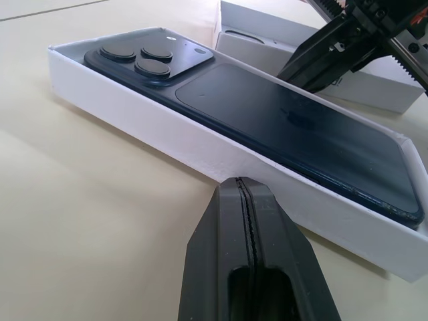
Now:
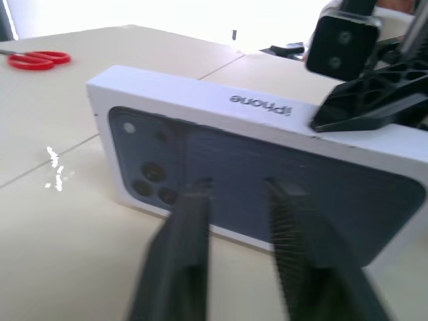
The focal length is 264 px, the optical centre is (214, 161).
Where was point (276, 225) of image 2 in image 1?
on the gripper
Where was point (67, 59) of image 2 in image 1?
out of view
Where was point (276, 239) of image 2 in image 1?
on the gripper
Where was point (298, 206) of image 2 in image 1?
on the gripper
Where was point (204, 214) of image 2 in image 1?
on the gripper
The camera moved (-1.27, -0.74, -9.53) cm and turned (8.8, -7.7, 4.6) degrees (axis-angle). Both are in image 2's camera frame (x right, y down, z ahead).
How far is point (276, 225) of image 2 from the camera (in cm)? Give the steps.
Same point in image 1: it moves with the camera, so can't triangulate
Depth by eye ≈ 8.3 cm
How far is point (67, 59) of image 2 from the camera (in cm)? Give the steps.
Same point in image 1: out of view, so can't triangulate
Depth by eye ≈ 48.4 cm
